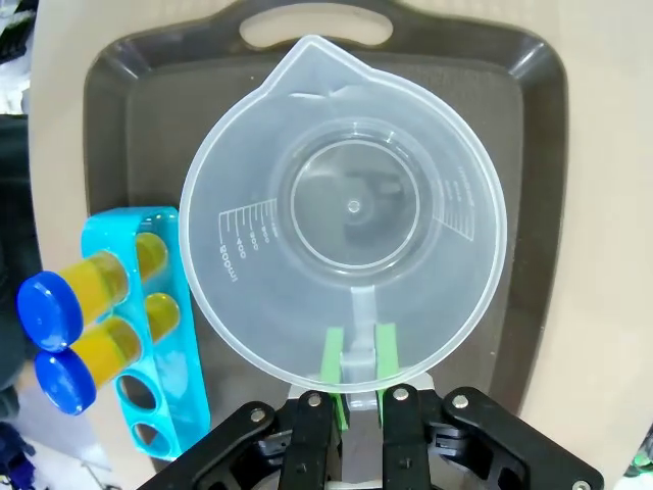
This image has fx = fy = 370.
Quick check: how far is the spot at (495, 214) from the single blue rack seen at (189, 397)? Reply in plain English.
They're about 22 centimeters apart.

Depth reading at the single blue rack seen at (189, 397)? Reply in plain English.
About 23 centimeters from the camera.

From the viewpoint of this shot, is the spot at (492, 72) under 11 centimeters away?
No

Need depth of the spot at (495, 214) from the camera. Reply in plain English.
Depth: 9 centimeters.

Less than 8.2 centimeters between the lens and the spot at (450, 289)?
No

